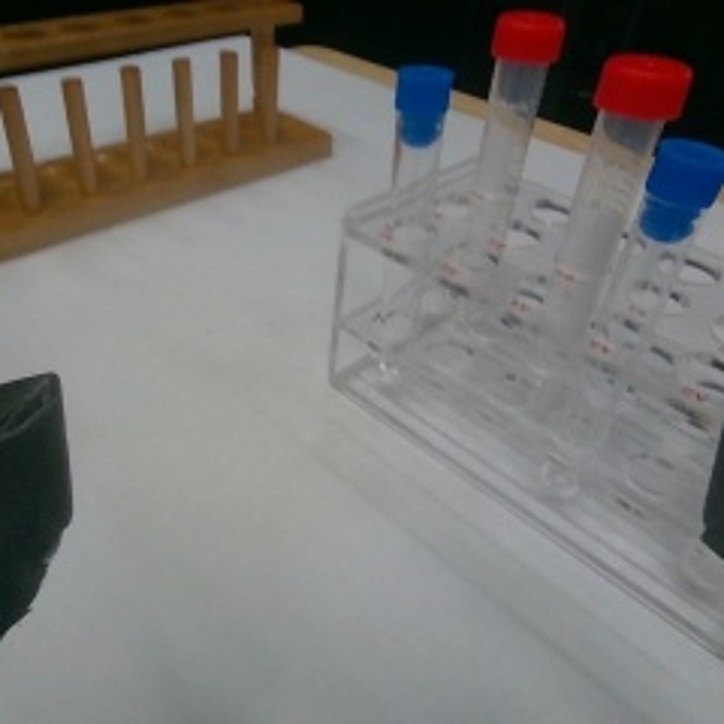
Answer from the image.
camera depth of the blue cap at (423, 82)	18 cm
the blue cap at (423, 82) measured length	2 cm
